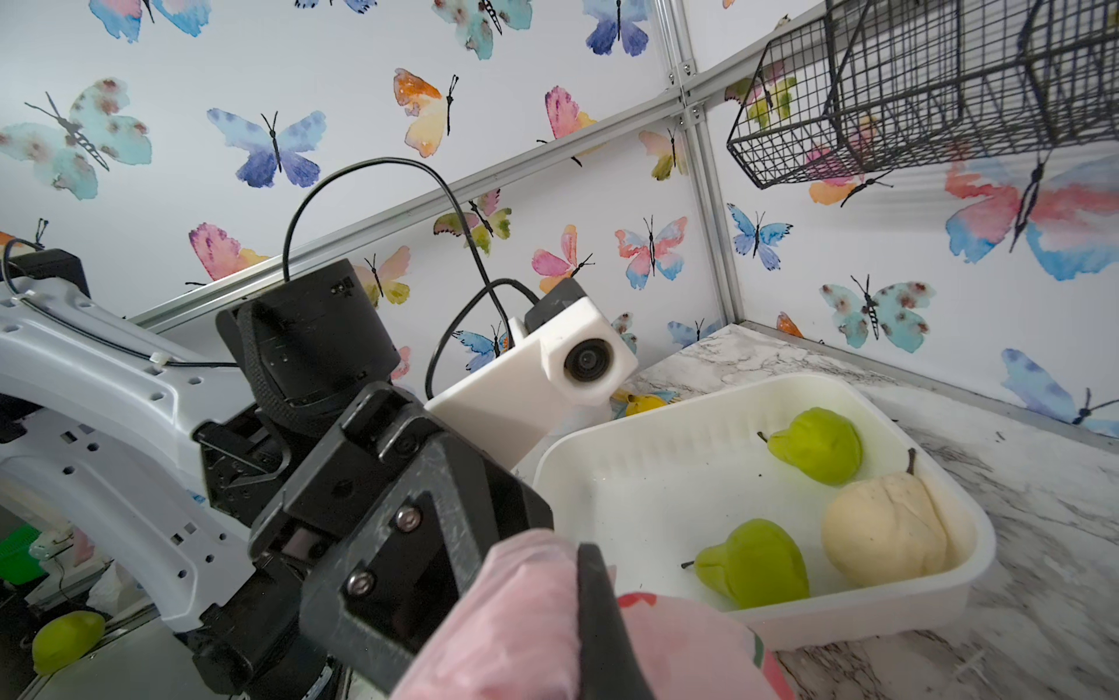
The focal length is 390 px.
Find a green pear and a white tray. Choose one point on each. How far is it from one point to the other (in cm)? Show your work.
Green pear: pixel (817, 443), depth: about 37.9 cm
White tray: pixel (650, 485), depth: about 47.7 cm
Offset in the image plane: about 15.6 cm
Depth offset = 47.7 - 37.9 = 9.8 cm
Distance = sqrt(offset in the image plane^2 + depth offset^2) = sqrt(15.6^2 + 9.8^2) = 18.4 cm
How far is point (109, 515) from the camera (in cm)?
29.4
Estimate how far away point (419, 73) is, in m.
0.582
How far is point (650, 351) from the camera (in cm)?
79.3
